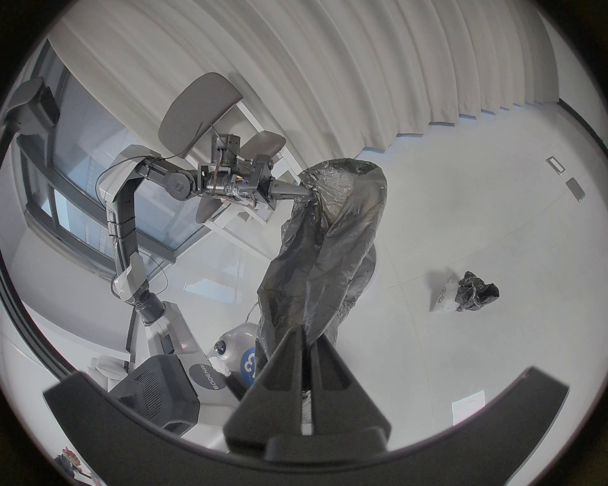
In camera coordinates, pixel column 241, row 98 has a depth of 524 mm.
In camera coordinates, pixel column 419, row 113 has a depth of 597 mm.
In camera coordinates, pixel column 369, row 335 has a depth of 457 mm.
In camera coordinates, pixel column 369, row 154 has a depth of 843 mm.
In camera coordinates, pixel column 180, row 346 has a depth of 302 mm.
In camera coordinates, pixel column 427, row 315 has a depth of 392 mm.
